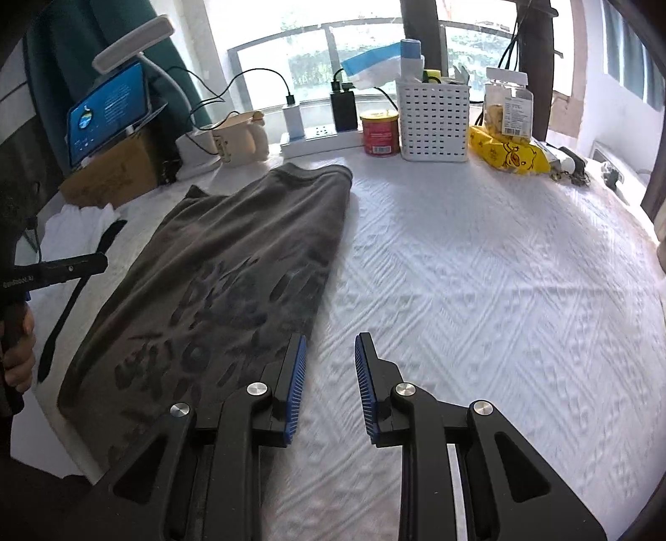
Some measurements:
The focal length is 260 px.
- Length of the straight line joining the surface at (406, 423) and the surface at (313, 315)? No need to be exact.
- 119 mm
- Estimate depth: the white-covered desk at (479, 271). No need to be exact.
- 187 mm
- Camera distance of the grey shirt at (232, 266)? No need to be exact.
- 209 mm
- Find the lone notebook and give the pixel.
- I can't tell, because I don't see any lone notebook.
